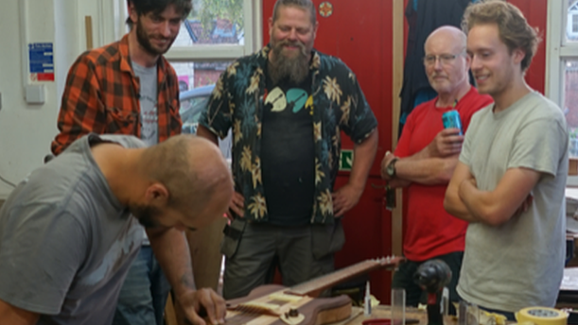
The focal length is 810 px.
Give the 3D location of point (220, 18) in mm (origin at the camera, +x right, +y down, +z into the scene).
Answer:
(-393, -834, 4719)

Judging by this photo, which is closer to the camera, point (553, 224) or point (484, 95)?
point (553, 224)

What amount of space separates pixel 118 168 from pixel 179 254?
0.57 metres

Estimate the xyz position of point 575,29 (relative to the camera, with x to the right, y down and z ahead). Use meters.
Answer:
(1.52, -0.70, 4.27)

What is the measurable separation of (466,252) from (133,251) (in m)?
1.11

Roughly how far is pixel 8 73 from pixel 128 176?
3.11 metres

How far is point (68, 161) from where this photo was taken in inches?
71.8

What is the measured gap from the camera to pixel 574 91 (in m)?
4.32

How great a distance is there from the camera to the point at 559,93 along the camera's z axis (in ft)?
14.0

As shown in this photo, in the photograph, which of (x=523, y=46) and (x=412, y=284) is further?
(x=412, y=284)

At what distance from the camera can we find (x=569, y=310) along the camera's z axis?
2.75 metres

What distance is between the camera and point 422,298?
3.29 meters

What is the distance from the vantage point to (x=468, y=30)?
8.81ft

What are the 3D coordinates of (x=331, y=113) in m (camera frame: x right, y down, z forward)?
(0.19, -0.21, 3.54)

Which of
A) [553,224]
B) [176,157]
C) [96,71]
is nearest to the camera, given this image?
[176,157]

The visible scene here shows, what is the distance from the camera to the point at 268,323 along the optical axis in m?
2.12

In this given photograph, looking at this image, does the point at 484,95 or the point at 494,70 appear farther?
the point at 484,95

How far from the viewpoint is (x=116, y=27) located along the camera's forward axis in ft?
15.5

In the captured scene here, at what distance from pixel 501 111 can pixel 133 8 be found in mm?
1441

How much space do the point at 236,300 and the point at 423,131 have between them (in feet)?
4.73

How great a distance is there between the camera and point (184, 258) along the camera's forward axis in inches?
91.9

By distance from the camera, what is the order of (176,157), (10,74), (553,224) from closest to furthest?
(176,157) < (553,224) < (10,74)

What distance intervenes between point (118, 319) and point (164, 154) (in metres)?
1.34
